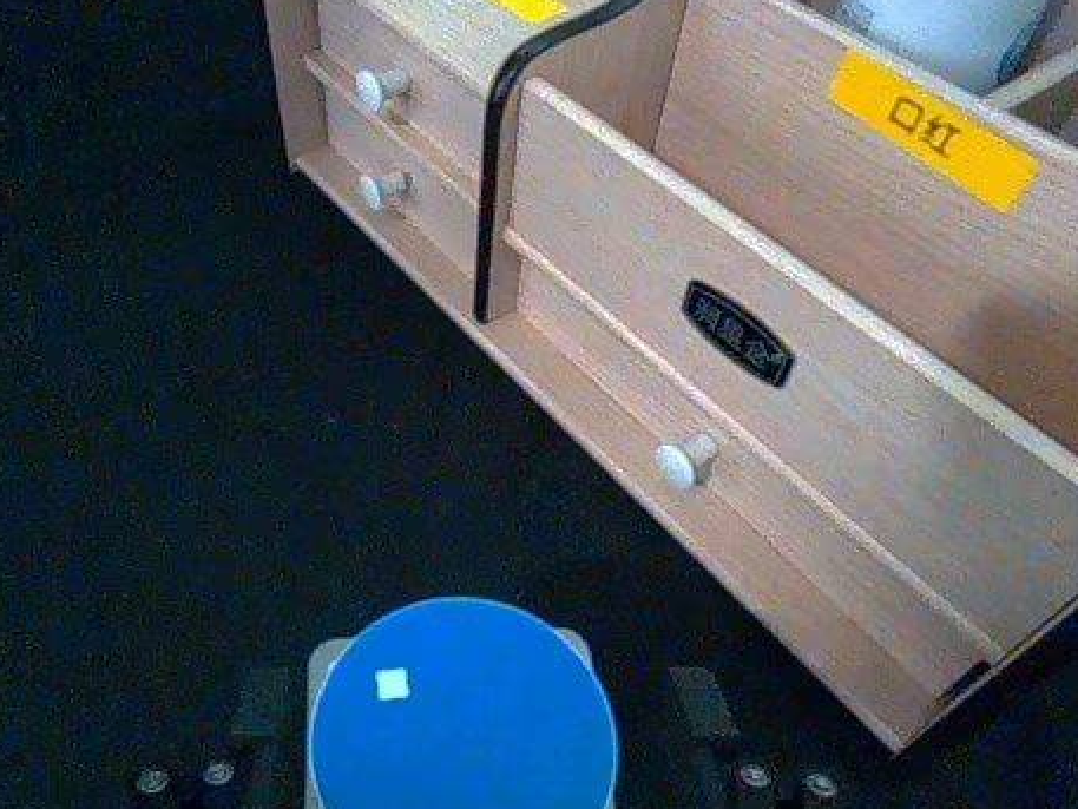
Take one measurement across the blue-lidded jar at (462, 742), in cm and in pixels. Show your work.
Real span ≈ 5.3 cm
Endpoints: (307, 749), (616, 736)
Span in the image = √((616 - 307)² + (749 - 736)²) = 309 px
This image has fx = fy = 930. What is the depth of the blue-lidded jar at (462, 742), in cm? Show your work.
Depth = focal length × real span / span in the image = 930 × 5.3 / 309 = 16.0 cm
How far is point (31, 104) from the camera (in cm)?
37.4
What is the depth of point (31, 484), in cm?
26.2
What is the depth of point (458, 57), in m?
0.25
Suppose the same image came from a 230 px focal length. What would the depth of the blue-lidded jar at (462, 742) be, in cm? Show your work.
Depth = focal length × real span / span in the image = 230 × 5.3 / 309 = 3.9 cm
